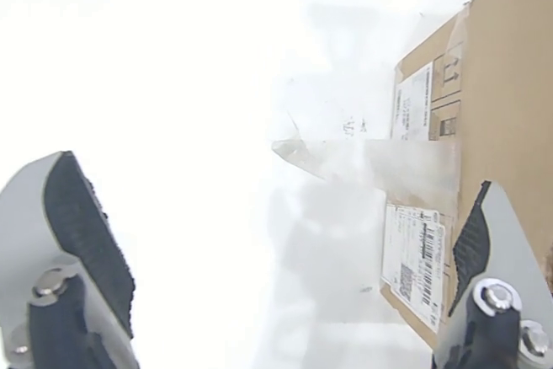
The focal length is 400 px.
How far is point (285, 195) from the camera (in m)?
0.41
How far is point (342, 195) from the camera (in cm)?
40.9
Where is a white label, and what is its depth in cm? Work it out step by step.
Location: (412, 262)
Edge pixels: (411, 311), (415, 208)
Apparent span = sqrt((415 - 411)^2 + (311 - 208)^2) = 103 px
Actual span: about 8.2 cm
Distance = focal length * actual span / apparent span = 400 * 8.2 / 103 = 31.8 cm
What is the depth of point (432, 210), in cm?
28.8
